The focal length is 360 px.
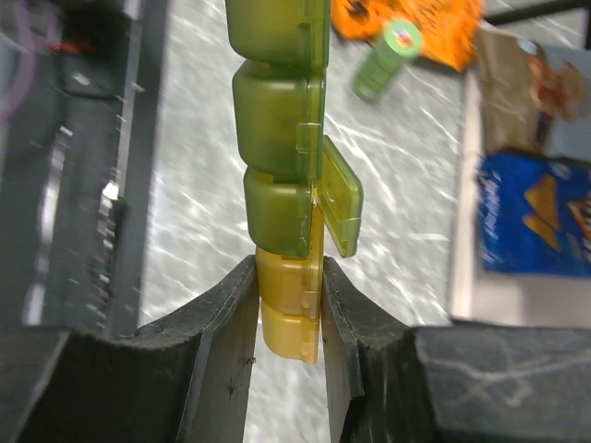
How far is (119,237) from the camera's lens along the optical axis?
0.410 metres

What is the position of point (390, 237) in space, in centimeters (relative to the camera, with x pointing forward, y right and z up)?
(48.8, 11.8, -2.4)

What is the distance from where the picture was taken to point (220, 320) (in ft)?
0.274

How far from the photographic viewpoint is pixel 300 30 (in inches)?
3.44

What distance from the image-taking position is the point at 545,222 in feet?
1.593

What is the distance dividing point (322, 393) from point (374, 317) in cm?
39.0

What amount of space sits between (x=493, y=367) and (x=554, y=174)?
580 mm

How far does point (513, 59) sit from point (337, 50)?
25.3 centimetres

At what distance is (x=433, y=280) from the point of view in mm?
492

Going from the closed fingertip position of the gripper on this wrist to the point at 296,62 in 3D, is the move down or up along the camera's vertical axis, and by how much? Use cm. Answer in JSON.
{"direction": "up", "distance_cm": 5.8}

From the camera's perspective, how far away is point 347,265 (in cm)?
46.7

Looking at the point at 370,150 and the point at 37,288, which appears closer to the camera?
the point at 37,288

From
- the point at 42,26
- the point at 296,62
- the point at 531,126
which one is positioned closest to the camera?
the point at 296,62

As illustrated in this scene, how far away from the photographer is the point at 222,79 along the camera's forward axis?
1.555 ft

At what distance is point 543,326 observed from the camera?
1.683ft

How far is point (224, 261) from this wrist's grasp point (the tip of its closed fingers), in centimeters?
29.7

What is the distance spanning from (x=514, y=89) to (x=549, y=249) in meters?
0.227

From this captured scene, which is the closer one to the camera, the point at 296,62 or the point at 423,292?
the point at 296,62

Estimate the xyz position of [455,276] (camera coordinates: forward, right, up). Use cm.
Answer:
(48.7, 20.6, -7.7)

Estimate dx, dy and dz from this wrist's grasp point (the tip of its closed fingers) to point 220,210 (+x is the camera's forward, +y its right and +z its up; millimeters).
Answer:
(292, -94, 29)

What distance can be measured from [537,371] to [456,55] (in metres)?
0.617

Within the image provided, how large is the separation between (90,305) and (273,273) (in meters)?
0.349

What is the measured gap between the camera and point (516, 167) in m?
0.480

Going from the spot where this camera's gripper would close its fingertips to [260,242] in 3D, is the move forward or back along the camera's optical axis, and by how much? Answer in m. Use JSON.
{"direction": "back", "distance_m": 0.032}

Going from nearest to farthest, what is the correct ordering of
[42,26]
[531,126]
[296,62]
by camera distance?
[296,62] < [42,26] < [531,126]

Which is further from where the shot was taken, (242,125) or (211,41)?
(211,41)

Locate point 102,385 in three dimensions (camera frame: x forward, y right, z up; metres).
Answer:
(0.040, -0.022, -0.019)
